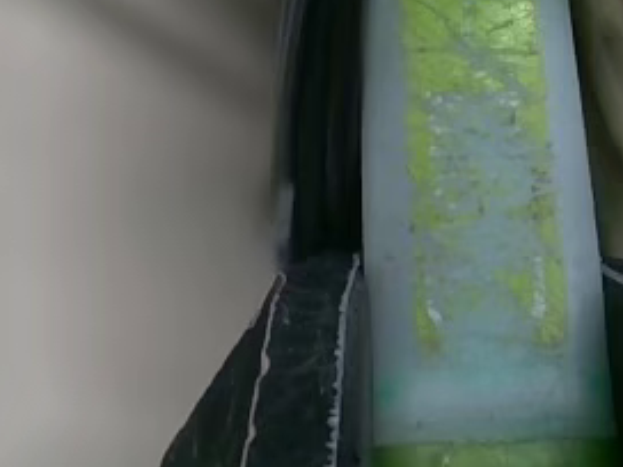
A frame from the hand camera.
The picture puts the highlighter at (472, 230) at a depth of 95 mm.
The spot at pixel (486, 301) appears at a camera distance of 93 mm.
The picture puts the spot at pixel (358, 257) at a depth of 95 mm.
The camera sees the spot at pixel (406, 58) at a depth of 102 mm.
